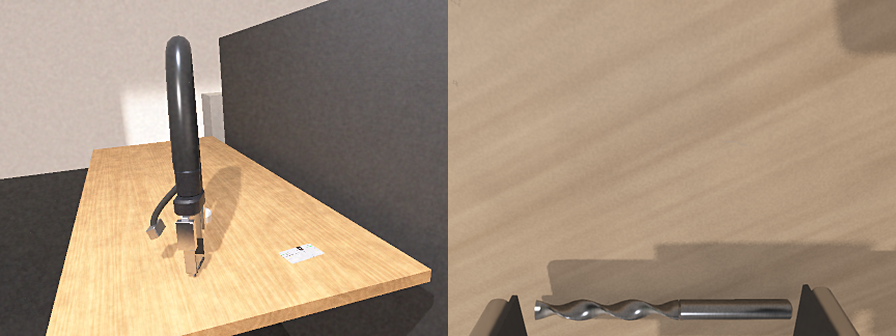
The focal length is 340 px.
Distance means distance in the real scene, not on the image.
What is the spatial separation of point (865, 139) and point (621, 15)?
6.5cm

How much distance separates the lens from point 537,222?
9.0cm

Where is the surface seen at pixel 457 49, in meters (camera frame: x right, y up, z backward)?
(-0.046, 0.025, -0.072)

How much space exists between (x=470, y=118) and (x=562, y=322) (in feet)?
0.22

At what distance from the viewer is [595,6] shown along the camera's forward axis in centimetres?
7.0

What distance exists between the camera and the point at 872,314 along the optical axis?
0.359 feet

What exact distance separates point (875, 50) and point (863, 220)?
0.150ft

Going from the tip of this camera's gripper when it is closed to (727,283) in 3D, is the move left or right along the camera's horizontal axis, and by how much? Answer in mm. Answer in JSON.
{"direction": "right", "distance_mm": 19}

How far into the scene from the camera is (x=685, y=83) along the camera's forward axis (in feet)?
0.25

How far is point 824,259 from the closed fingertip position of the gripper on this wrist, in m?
0.05

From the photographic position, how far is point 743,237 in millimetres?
95

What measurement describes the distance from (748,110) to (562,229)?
5.8 cm

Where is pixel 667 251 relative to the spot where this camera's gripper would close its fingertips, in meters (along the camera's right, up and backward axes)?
(0.001, 0.017, -0.007)

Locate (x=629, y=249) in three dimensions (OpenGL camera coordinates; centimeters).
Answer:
(-1.2, -2.3, -9.5)

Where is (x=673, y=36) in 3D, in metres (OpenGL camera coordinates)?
(0.000, 0.028, -0.073)

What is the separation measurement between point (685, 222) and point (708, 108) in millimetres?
32

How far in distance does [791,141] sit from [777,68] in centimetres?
1.8

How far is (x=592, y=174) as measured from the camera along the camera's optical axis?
0.279 feet

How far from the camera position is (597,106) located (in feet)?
0.26

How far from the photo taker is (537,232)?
0.09 m

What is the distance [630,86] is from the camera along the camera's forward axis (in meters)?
0.08
